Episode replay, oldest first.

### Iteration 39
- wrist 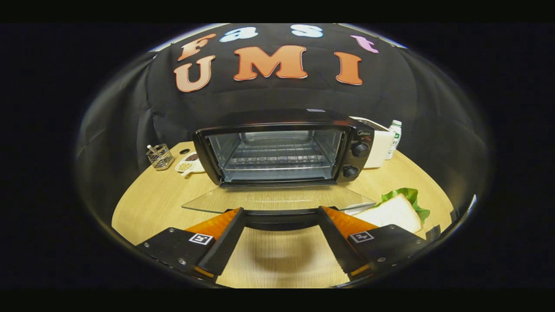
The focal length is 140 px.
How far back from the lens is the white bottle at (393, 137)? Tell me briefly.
The white bottle at (393, 137) sits 341 millimeters from the camera.


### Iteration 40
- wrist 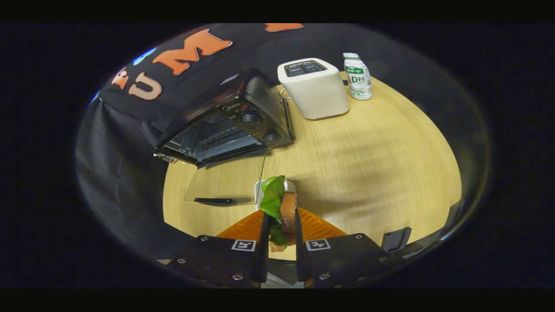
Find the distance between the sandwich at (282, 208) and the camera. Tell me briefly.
The sandwich at (282, 208) is at a depth of 142 millimeters.


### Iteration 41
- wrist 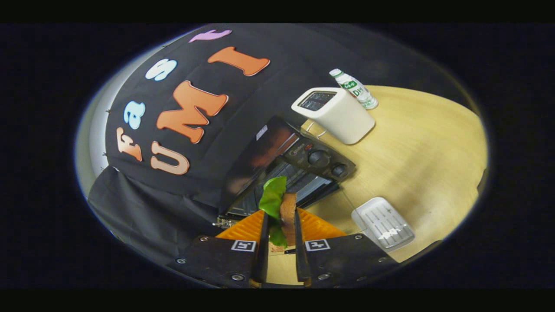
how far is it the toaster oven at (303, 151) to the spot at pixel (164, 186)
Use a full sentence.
Going straight from the toaster oven at (303, 151) to the spot at pixel (164, 186) covers 1049 millimeters.

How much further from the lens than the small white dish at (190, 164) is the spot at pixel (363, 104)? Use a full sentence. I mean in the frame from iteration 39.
Subtracting the depth of the small white dish at (190, 164) from that of the spot at pixel (363, 104) gives 160 millimeters.

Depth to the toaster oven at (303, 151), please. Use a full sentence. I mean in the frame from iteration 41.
Looking through the camera, the toaster oven at (303, 151) is about 229 millimeters away.


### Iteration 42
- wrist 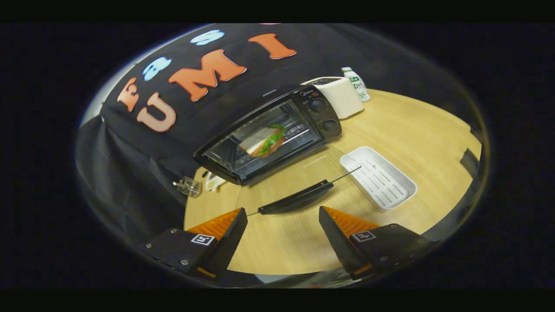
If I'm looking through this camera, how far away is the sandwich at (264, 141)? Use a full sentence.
The range from the camera to the sandwich at (264, 141) is 360 millimeters.

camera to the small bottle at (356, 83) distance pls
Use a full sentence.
Relative to the camera, the small bottle at (356, 83) sits at a depth of 399 millimeters.

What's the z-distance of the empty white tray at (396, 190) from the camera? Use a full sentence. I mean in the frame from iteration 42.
From where the picture was taken, the empty white tray at (396, 190) is about 190 millimeters away.

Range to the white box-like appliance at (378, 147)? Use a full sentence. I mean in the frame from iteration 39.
The distance from the camera to the white box-like appliance at (378, 147) is 366 millimeters.

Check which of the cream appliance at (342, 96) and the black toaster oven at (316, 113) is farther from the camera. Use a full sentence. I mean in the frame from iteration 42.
Checking the cream appliance at (342, 96) against the black toaster oven at (316, 113), the farther from the camera turns out to be the cream appliance.

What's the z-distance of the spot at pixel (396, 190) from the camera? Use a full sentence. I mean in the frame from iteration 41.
The distance from the camera to the spot at pixel (396, 190) is 213 millimeters.

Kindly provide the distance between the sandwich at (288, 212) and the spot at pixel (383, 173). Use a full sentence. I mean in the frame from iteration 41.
The real-world distance between the sandwich at (288, 212) and the spot at pixel (383, 173) is approximately 254 millimeters.

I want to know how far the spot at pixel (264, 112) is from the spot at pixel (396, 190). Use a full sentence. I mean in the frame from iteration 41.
The spot at pixel (264, 112) and the spot at pixel (396, 190) sit about 620 millimeters from each other.

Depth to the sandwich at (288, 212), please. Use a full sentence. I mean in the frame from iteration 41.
The picture puts the sandwich at (288, 212) at a depth of 136 millimeters.

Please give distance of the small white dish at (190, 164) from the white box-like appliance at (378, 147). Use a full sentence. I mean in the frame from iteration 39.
Measured in 3D, the distance from the small white dish at (190, 164) to the white box-like appliance at (378, 147) is 672 millimeters.

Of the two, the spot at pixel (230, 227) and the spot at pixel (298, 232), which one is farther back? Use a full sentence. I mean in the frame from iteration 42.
Between the spot at pixel (230, 227) and the spot at pixel (298, 232), the greater distance from the camera belongs to the spot at pixel (298, 232).

